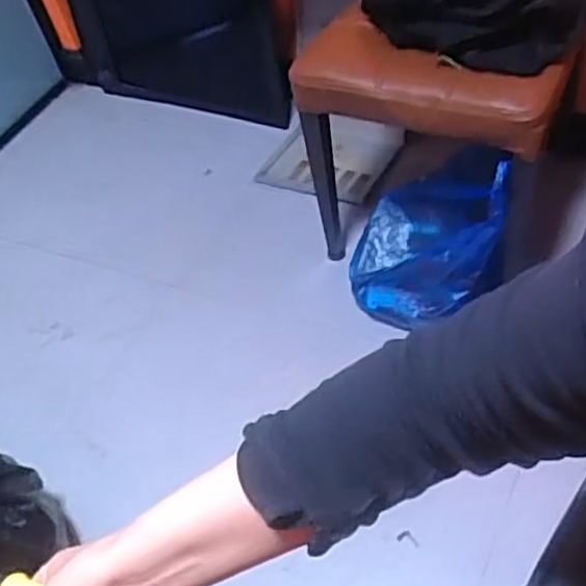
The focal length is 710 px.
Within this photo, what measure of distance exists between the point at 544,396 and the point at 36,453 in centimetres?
116.0

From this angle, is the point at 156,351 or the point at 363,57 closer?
the point at 363,57

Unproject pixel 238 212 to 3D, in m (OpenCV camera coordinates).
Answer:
(-0.108, -0.169, 1.610)

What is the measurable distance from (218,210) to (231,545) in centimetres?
127.4

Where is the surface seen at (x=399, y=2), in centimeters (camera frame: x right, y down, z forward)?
(16.1, -42.0, 106.1)

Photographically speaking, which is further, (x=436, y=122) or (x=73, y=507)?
(x=73, y=507)

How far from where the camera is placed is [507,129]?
102.6 centimetres

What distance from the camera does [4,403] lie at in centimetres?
136.2

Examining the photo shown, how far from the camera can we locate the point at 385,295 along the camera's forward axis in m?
1.30

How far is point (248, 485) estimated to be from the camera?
0.38 m

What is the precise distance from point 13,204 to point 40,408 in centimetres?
62.8

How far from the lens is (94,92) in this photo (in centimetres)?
197.0

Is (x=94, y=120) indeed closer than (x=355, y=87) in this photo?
No

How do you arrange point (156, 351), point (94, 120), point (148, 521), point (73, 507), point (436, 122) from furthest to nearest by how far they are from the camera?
point (94, 120) > point (156, 351) > point (73, 507) > point (436, 122) > point (148, 521)

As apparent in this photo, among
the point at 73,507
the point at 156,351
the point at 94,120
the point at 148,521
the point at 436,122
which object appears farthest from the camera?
the point at 94,120

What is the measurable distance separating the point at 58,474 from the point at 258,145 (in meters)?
0.85

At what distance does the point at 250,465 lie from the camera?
38.3 centimetres

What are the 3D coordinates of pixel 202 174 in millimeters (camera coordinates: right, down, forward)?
(-193, -261, 1682)

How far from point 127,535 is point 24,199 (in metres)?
1.52

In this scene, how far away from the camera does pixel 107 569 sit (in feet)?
1.28

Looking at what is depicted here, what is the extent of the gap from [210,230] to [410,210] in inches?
18.73

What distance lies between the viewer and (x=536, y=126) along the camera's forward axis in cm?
99.8

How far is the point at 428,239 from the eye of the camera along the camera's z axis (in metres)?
1.33
